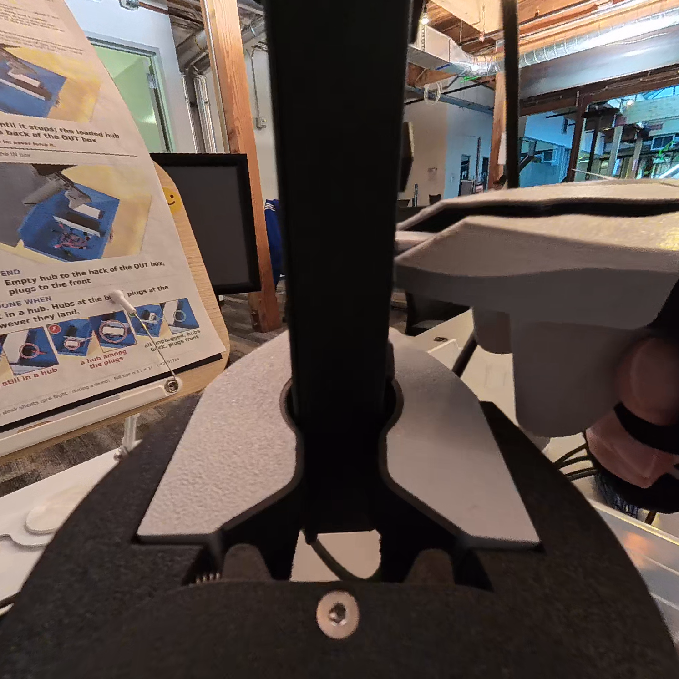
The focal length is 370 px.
### Any idea how far pixel x=170, y=164 is from pixel x=459, y=50?
A. 580.3 centimeters B. 176.9 centimeters C. 390.6 centimeters D. 262.9 centimeters
A

### Tell me the distance between the camera and pixel x=170, y=164.
A. 121.2 centimeters B. 182.4 centimeters C. 80.5 centimeters
C

### What is the distance between the camera and pixel x=459, y=50?
A. 325.1 centimeters B. 506.2 centimeters
B

### Out of pixel x=73, y=353 and pixel x=584, y=559, which is closer in?
A. pixel x=584, y=559 B. pixel x=73, y=353
A

### Find the depth of pixel x=287, y=473.
A. 7.2 centimeters B. 14.3 centimeters C. 28.2 centimeters D. 3.6 centimeters
A

### So how far away from us is pixel x=554, y=549 in this picture?
A. 12.1 centimeters B. 5.9 centimeters C. 24.8 centimeters
B

